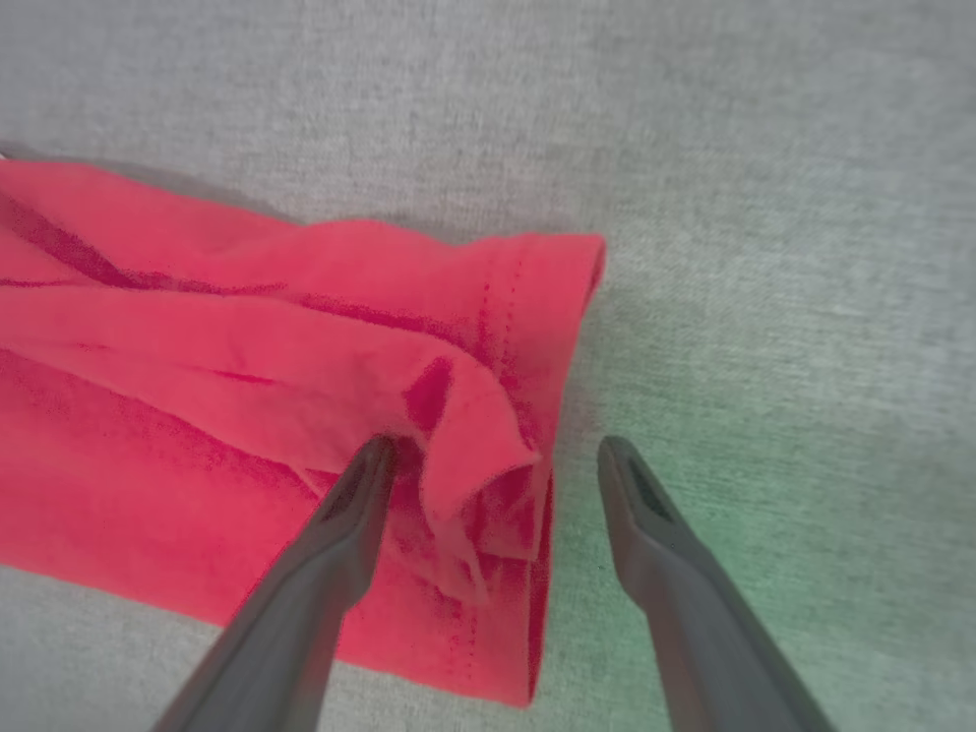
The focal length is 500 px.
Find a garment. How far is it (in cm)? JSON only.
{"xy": [187, 387], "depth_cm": 11.6}
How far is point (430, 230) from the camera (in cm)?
11.8
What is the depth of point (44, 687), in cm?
16.2
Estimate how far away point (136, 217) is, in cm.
11.9
